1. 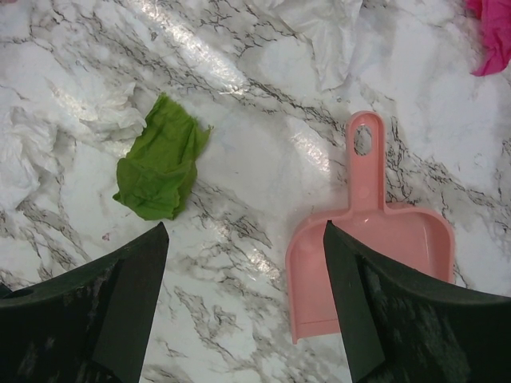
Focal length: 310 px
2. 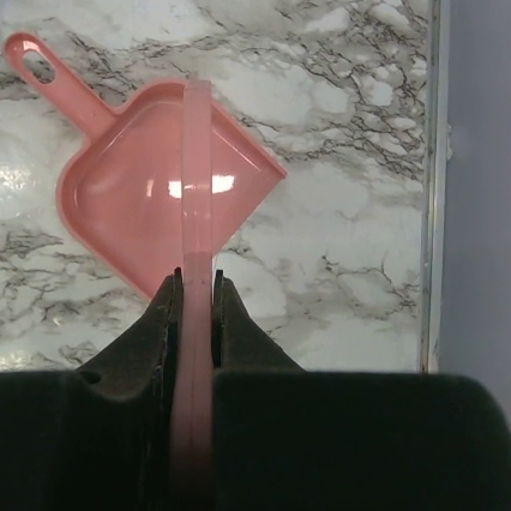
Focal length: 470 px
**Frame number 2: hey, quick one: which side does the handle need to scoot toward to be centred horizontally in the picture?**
right

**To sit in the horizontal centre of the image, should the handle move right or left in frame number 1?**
left

